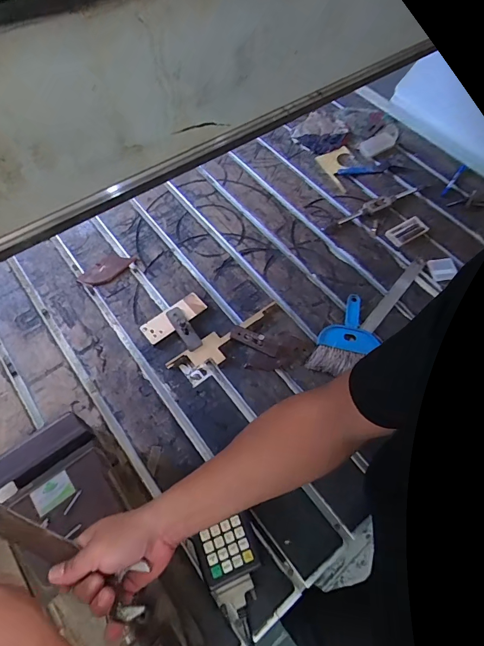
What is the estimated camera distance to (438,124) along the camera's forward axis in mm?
1158

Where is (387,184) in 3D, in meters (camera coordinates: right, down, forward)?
(0.377, -0.358, 0.948)

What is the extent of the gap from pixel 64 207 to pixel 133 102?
13.9 cm

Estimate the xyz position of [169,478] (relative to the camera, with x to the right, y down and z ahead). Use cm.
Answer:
(-11.9, 25.5, 60.1)

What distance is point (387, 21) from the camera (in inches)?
22.35

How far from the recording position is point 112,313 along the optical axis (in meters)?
0.74

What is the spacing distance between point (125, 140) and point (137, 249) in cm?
40.9

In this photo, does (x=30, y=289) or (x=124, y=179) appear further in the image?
(x=30, y=289)

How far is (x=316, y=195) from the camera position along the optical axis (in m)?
0.91

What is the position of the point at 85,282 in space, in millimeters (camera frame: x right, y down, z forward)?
(-328, -85, 766)

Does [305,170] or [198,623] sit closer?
[198,623]

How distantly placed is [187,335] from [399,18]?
630 mm

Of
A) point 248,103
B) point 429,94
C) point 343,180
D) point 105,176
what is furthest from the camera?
point 429,94

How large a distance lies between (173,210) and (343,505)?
70.9cm

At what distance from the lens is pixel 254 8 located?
412mm

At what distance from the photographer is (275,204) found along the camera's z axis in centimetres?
89.1

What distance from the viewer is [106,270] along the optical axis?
768 mm

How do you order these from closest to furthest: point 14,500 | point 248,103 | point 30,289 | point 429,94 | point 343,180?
point 14,500, point 248,103, point 30,289, point 343,180, point 429,94

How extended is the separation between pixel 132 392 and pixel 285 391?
28.0cm

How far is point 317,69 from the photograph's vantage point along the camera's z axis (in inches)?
24.36

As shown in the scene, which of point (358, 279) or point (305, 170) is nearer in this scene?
point (358, 279)

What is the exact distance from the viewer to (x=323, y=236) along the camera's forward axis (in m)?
0.85

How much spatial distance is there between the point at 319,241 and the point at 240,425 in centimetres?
46.0
